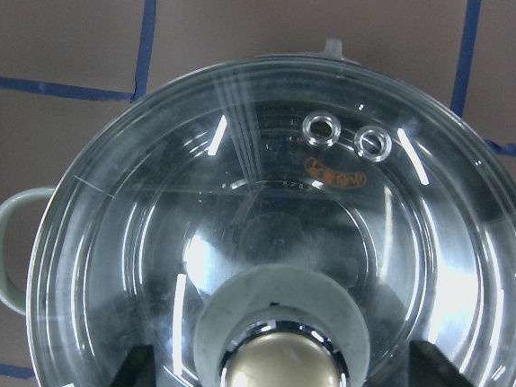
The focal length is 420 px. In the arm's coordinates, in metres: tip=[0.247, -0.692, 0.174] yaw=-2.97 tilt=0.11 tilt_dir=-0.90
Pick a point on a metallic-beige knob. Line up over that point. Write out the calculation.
Metallic-beige knob: at (280, 373)
Spot straight below the gripper: (278, 351)
Gap right in the picture ≈ 0.001 m
Gap up in the picture ≈ 0.003 m
Picture right, in the arm's axes = (cos(yaw), sin(yaw)) = (cos(-2.97), sin(-2.97)) = (-0.985, -0.171)
Picture up, in the arm's axes = (-sin(yaw), cos(yaw)) = (0.171, -0.985)
Move = gap right × picture right + gap up × picture up = 0.001 × (-0.985, -0.171) + 0.003 × (0.171, -0.985) = (0.000, -0.003) m
New position = tip + move = (0.247, -0.692) + (0.000, -0.003) = (0.247, -0.695) m
Length of the move = √(0.000² + (-0.003)²) = 0.003 m
Lined up to begin with (within 0.02 m)? 0.003 < 0.02, so yes
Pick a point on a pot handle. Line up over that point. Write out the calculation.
Pot handle: at (5, 290)
Spot straight below the gripper: (278, 351)
Gap right in the picture ≈ -0.134 m
Gap up in the picture ≈ 0.016 m
Picture right, in the arm's axes = (cos(yaw), sin(yaw)) = (cos(-2.97), sin(-2.97)) = (-0.985, -0.171)
Picture up, in the arm's axes = (-sin(yaw), cos(yaw)) = (0.171, -0.985)
Move = gap right × picture right + gap up × picture up = -0.134 × (-0.985, -0.171) + 0.016 × (0.171, -0.985) = (0.135, 0.007) m
New position = tip + move = (0.247, -0.692) + (0.135, 0.007) = (0.382, -0.685) m
Length of the move = √(0.135² + 0.007²) = 0.135 m
Lined up to begin with (within 0.02 m)? 0.135 ≥ 0.02, so no
